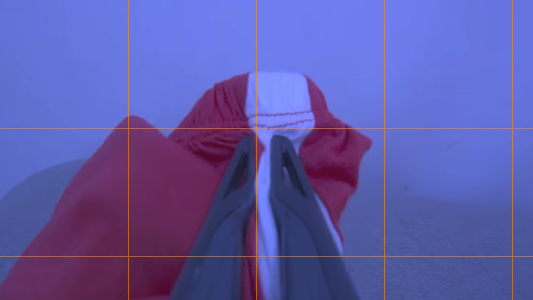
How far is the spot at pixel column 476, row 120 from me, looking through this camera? Around 0.492 metres
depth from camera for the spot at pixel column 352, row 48 Around 0.418 metres
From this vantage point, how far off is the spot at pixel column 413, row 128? Around 0.494 metres
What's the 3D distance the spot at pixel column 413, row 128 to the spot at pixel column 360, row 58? Around 0.141 metres
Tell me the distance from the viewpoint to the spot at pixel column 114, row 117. Around 0.466 metres
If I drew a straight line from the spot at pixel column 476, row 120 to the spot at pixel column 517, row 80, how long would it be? Around 0.074 metres
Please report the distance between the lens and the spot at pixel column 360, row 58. Around 0.428 metres
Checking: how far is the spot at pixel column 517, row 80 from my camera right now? Around 0.455 metres
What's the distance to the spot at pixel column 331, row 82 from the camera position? Around 0.445 metres
